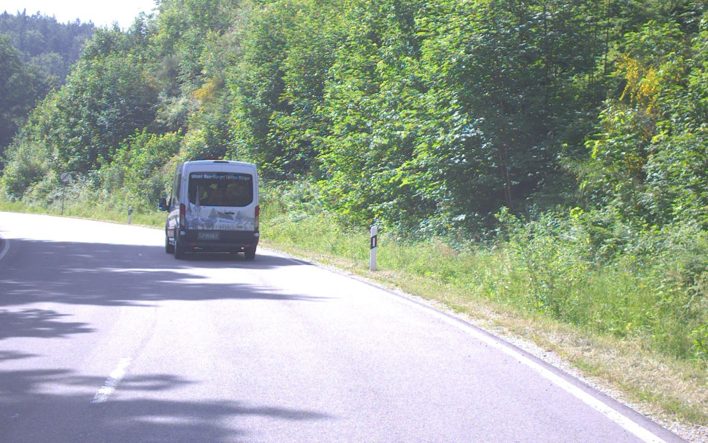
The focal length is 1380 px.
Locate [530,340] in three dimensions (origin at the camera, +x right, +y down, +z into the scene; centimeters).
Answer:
(197, 132, 1545)

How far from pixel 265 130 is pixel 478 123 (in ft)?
105

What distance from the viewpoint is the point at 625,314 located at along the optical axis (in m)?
20.1

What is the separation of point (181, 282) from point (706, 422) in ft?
53.7

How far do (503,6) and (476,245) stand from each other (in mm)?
5566

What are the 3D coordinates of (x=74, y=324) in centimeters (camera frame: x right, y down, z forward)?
(-343, 125, 1692)

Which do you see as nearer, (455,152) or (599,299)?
(599,299)

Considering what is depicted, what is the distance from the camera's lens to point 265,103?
212ft

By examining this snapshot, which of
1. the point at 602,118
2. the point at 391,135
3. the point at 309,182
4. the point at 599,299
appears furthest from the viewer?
the point at 309,182

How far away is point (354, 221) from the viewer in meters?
47.5

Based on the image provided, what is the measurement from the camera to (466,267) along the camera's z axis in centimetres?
2917

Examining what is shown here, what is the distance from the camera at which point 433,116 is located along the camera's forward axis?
121ft

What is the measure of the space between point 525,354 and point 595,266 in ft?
22.7

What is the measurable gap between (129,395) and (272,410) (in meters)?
1.28

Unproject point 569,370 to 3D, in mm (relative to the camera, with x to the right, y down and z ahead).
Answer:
(1990, 1365, 12812)

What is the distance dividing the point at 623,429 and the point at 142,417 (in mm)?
3360

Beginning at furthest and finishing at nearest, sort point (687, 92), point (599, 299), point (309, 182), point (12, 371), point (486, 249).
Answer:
point (309, 182) → point (486, 249) → point (687, 92) → point (599, 299) → point (12, 371)

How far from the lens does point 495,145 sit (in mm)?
31415

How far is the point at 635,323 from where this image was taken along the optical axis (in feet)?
63.5

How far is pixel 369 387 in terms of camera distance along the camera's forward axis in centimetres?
1134

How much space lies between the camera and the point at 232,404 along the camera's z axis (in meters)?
10.4

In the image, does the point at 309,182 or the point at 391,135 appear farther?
the point at 309,182
